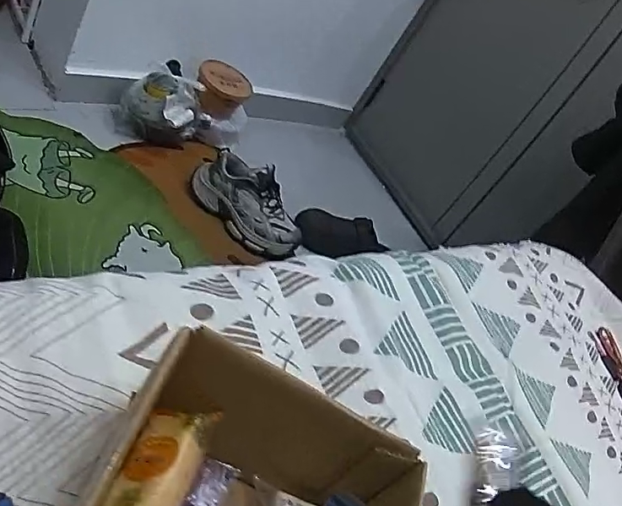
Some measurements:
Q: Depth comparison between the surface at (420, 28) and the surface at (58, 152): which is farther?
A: the surface at (420, 28)
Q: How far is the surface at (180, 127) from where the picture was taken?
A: 1.30m
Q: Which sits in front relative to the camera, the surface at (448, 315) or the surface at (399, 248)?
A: the surface at (448, 315)
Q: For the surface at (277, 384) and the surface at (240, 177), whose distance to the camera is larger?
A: the surface at (240, 177)
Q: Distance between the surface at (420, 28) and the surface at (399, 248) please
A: 0.65m
